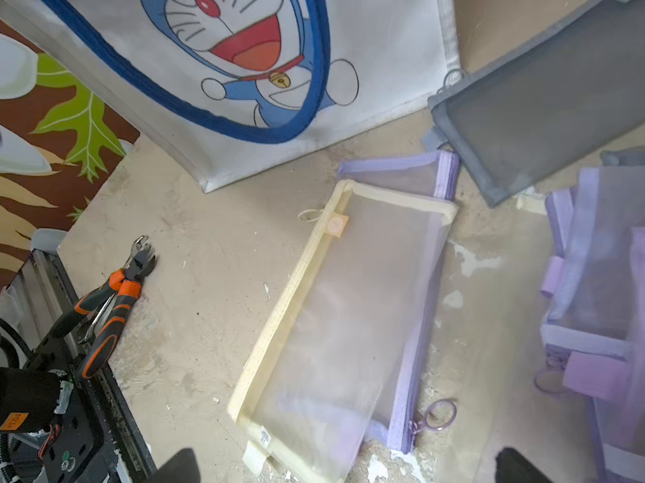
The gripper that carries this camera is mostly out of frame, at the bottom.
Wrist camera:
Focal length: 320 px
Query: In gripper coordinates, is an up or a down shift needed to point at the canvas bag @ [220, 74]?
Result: Up.
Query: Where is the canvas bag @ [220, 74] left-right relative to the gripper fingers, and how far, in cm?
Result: Left by 11.6 cm.
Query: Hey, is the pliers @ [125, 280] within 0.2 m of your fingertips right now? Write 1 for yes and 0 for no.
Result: 0
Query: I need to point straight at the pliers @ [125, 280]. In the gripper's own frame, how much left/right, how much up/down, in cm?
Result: Left by 27.1 cm, down by 8.3 cm.
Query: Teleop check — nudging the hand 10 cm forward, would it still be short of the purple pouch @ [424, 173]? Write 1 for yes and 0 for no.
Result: 1
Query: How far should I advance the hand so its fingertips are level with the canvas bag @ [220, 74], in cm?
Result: 28.0 cm.
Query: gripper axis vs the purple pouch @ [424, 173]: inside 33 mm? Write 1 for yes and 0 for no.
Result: 0
